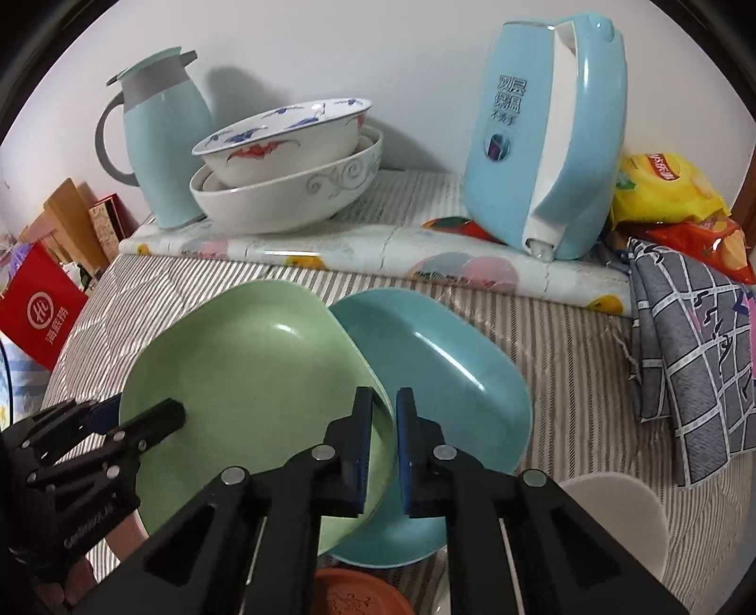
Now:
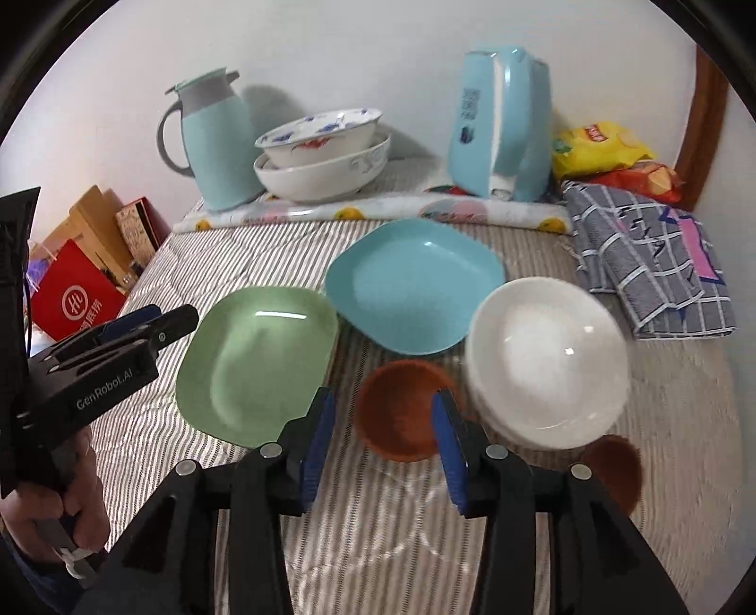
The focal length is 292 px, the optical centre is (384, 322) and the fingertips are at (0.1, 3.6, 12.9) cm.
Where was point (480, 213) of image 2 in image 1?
[506, 280]
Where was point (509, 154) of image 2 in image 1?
[567, 190]
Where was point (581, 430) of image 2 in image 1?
out of view
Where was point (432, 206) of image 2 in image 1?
[430, 263]
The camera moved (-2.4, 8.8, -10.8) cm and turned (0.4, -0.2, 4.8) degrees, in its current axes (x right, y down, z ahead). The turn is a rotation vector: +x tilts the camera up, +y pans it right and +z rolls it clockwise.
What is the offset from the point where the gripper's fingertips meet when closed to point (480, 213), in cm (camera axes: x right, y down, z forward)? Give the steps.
Match in image 1: (506, 280)
Lens distortion: too large to triangulate
Depth ≈ 30.4 cm
Right of the camera ≈ 11.0 cm
Down from the camera ≈ -12.5 cm
Offset = (right, down, depth) − fingertips = (11.0, -12.5, 30.4) − (0.1, 3.6, 12.9) = (10.9, -16.1, 17.5) cm
Between the fingers? no
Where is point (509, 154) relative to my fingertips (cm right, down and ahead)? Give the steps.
Match in image 1: (567, 190)
Lens distortion: noticeable, but triangulation still works here
Corrected for the turn = (567, 190) rotated by (-0.4, 0.2, -4.8) degrees = (556, 177)
Disparity in x = 556 − 509 = 47 px
Pixels from centre = 556 − 384 = 172 px
Depth = (focal length × move right − pixels from centre × move ahead) / disparity = (292 × (-2.4) − 172 × (-10.8)) / 47 = (-700.8 − (-1857.6)) / 47 = 1156.8 / 47 = 24.6 cm
Right of the camera ≈ 12.9 cm
Down from the camera ≈ -17.4 cm
Offset = (right, down, depth) − fingertips = (12.9, -17.4, 24.6) − (0.1, 3.6, 12.9) = (12.8, -21.0, 11.7) cm
Between the fingers? no
